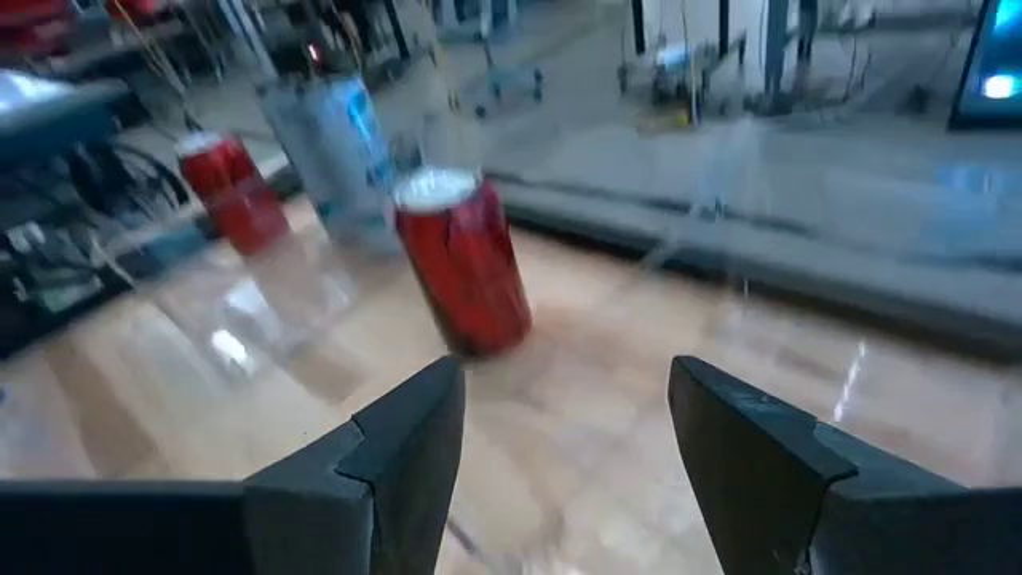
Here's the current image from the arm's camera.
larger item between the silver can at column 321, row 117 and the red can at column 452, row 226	the silver can
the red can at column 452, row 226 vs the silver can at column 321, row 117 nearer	the red can
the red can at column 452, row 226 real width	2.3 inches
